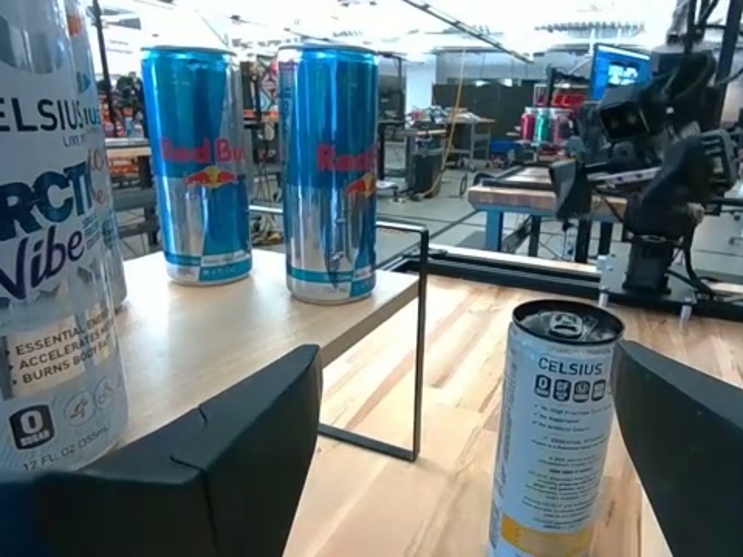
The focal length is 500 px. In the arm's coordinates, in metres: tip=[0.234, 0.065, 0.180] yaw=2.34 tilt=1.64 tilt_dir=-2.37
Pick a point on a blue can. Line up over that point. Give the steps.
Blue can: pixel (328, 75)
Going straight down, the gripper lands: below the image
Offset right in the image: about -0.058 m
Offset up in the image: about 0.167 m
Image right, in the arm's axes = (cos(yaw), sin(yaw)) = (cos(2.34), sin(2.34)) = (-0.696, 0.718)
Image up, in the arm's axes = (-sin(yaw), cos(yaw)) = (-0.718, -0.696)
Move = offset right * image right + offset up * image up = -0.058 * (-0.696, 0.718) + 0.167 * (-0.718, -0.696) = (-0.080, -0.158) m
Target = tip + move = (0.234, 0.065) + (-0.080, -0.158) = (0.154, -0.093) m
Length of the move = sqrt((-0.080)^2 + (-0.158)^2) = 0.177 m
Already lined up (within 0.02 m)? 0.177 >= 0.02, so no
